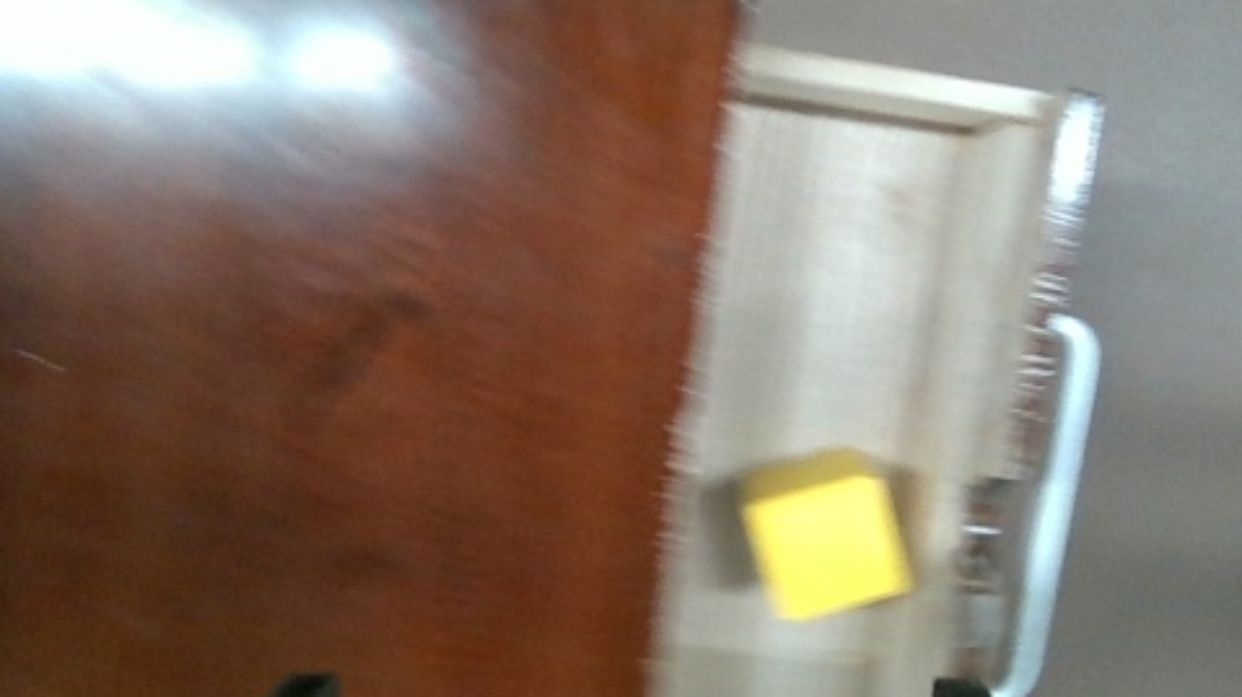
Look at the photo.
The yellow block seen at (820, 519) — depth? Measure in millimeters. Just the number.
386

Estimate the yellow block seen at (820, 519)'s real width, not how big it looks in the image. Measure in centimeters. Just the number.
5.5

